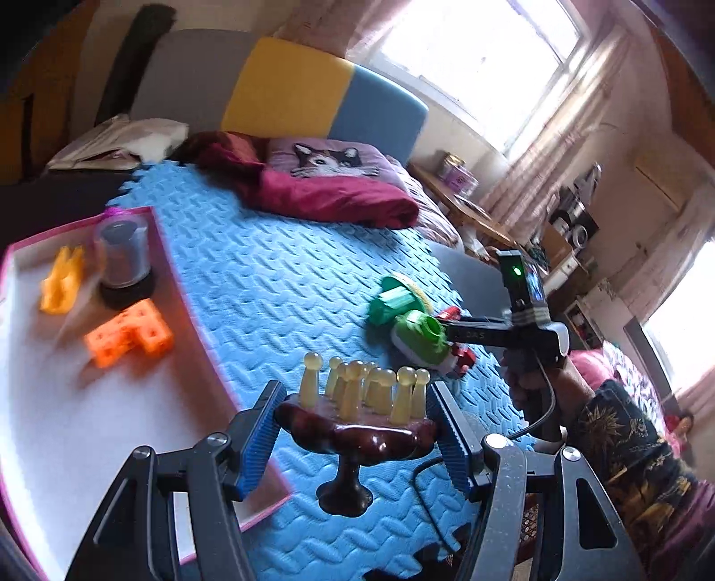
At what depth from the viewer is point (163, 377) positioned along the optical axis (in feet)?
0.517

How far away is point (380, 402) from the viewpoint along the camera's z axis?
0.305ft

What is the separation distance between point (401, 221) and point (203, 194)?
34.0cm

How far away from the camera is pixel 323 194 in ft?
1.322

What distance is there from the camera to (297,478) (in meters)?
0.162

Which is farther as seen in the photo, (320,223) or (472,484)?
(320,223)

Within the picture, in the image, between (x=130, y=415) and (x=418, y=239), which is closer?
(x=130, y=415)

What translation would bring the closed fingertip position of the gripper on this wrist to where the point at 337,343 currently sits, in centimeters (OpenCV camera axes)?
(-1.6, -0.4, 13.4)

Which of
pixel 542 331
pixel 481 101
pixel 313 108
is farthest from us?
pixel 481 101

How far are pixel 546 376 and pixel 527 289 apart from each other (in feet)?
0.295

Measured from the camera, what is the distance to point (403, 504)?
179mm

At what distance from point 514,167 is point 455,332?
1.722 m

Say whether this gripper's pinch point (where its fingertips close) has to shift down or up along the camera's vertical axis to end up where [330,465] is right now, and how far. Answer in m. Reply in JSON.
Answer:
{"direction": "down", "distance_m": 0.078}

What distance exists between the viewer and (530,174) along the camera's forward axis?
1332mm

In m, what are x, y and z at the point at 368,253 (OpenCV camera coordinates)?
(0.020, -0.088, 0.408)

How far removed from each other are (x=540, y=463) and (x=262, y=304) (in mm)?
246

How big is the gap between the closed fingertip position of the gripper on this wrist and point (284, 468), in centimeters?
9.3

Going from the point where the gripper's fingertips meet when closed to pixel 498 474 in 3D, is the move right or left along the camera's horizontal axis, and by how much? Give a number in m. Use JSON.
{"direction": "right", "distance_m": 0.037}

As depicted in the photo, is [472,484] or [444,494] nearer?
[472,484]

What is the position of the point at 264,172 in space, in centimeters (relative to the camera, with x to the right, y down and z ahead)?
(-13.4, -20.7, 35.3)

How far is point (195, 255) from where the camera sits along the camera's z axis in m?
0.248

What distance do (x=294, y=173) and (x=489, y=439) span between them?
0.761 metres

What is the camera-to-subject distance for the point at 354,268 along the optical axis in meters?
0.364

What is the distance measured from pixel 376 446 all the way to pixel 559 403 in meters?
0.278

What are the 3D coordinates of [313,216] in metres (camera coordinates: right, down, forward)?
(-0.063, -0.143, 0.393)

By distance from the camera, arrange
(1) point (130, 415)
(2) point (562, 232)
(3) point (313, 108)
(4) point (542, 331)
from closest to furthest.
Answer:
(1) point (130, 415) → (4) point (542, 331) → (3) point (313, 108) → (2) point (562, 232)

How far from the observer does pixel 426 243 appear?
22.36 inches
